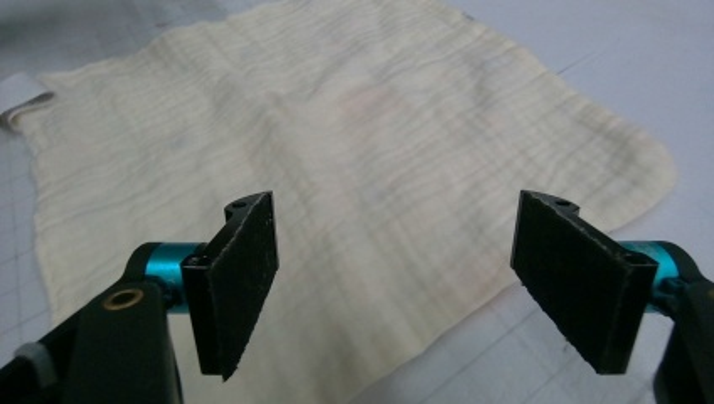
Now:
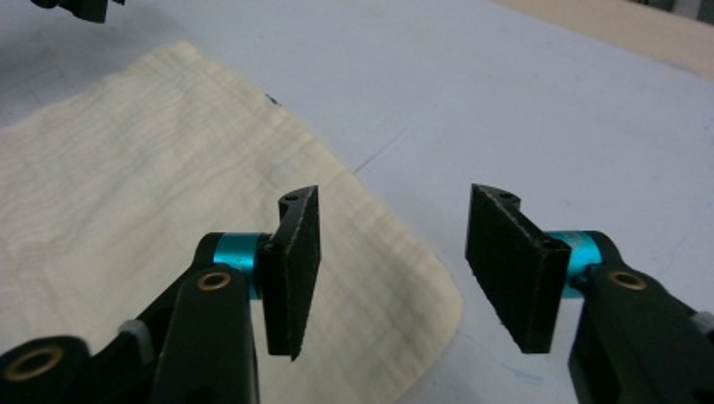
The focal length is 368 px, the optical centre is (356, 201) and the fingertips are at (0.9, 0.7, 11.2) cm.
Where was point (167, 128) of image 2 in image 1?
[374, 29]
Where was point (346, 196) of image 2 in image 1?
[552, 89]
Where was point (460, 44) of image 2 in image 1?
out of view
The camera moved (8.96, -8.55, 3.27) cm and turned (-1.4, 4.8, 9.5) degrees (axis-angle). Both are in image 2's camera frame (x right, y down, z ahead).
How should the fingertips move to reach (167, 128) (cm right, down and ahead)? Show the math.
Same point in image 1: (374, 29)
Lens distortion: small
Without the rotation = (374, 29) rotated by (1.4, -4.8, -9.5) degrees = (314, 19)
Shift in x = 314 - 167 = 147 px
Pixels from centre = 314 - 356 = -42 px
Depth = (focal length * move right - pixels from centre * move ahead) / shift = (368 * 8.96 - (-42) * 3.27) / 147 = (3297.28 - (-137.34)) / 147 = 3434.62 / 147 = 23.4 cm
Right of the camera = (x - centre x) * depth / focal length = (167 - 356) * 23.4 / 368 = -12.0 cm
Down from the camera = (y - centre y) * depth / focal length = (128 - 201) * 23.4 / 368 = -4.6 cm
From the fingertips = (right, down, depth) - fingertips = (-12.0, -4.6, 23.4) - (0.9, 0.7, 11.2) = (-12.9, -5.3, 12.2) cm
Between the fingers? no
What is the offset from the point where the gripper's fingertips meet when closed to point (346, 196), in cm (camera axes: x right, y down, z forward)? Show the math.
Same point in image 1: (552, 89)
Lens distortion: small
Without the rotation = (552, 89) rotated by (1.4, -4.8, -9.5) degrees = (495, 56)
Shift in x = 495 - 346 = 149 px
Pixels from centre = 495 - 356 = 139 px
Depth = (focal length * move right - pixels from centre * move ahead) / shift = (368 * 8.96 - 139 * 3.27) / 149 = (3297.28 - 454.53) / 149 = 2842.75 / 149 = 19.1 cm
Right of the camera = (x - centre x) * depth / focal length = (346 - 356) * 19.1 / 368 = -0.5 cm
Down from the camera = (y - centre y) * depth / focal length = (196 - 201) * 19.1 / 368 = -0.3 cm
From the fingertips = (right, down, depth) - fingertips = (-0.5, -0.3, 19.1) - (0.9, 0.7, 11.2) = (-1.4, -1.0, 7.9) cm
Between the fingers? no
